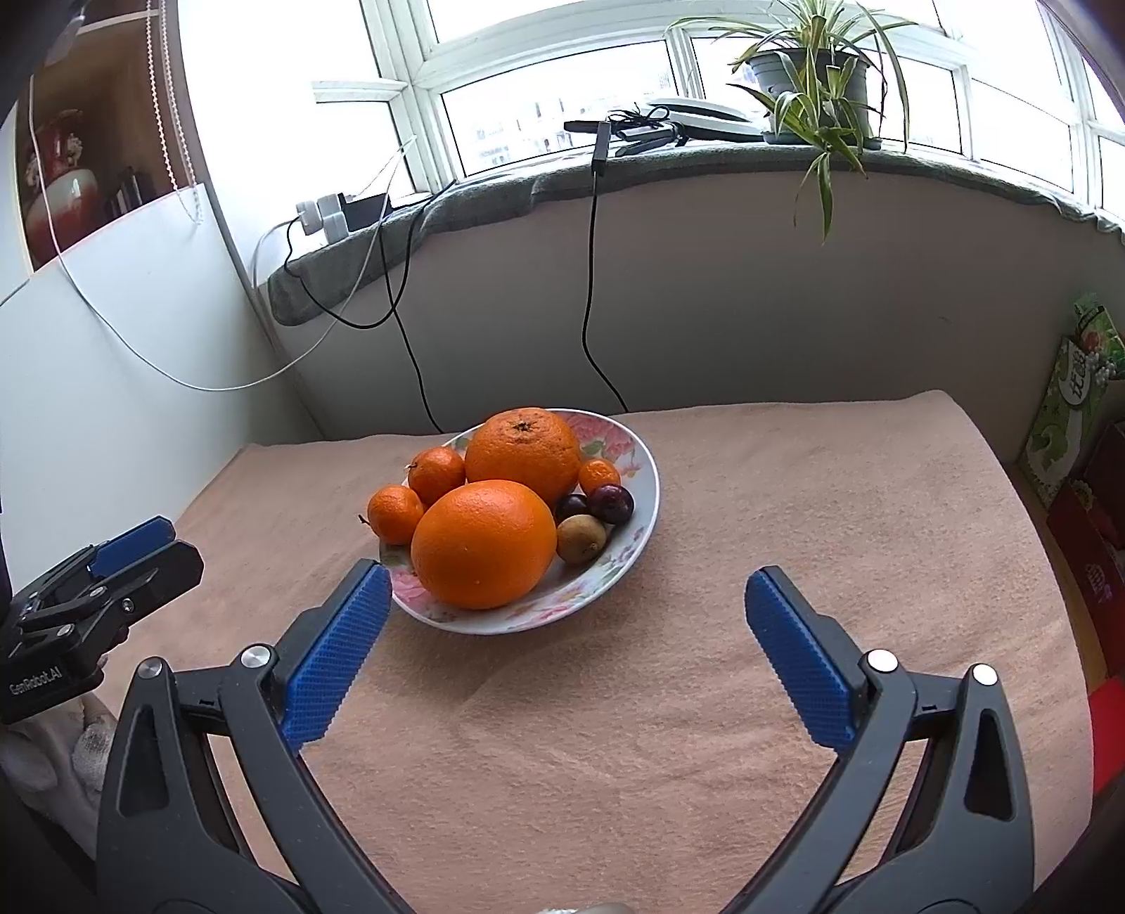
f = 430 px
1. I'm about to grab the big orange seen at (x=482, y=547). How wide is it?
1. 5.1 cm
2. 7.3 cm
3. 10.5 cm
2. 7.3 cm
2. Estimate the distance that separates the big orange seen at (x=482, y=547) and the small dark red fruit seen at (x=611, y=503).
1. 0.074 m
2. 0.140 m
1. 0.074 m
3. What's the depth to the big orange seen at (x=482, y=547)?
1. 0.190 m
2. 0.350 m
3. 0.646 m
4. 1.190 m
1. 0.190 m
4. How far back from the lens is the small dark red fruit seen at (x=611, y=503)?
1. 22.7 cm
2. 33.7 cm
1. 22.7 cm
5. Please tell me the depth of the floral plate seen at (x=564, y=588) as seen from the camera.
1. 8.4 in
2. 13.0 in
1. 8.4 in
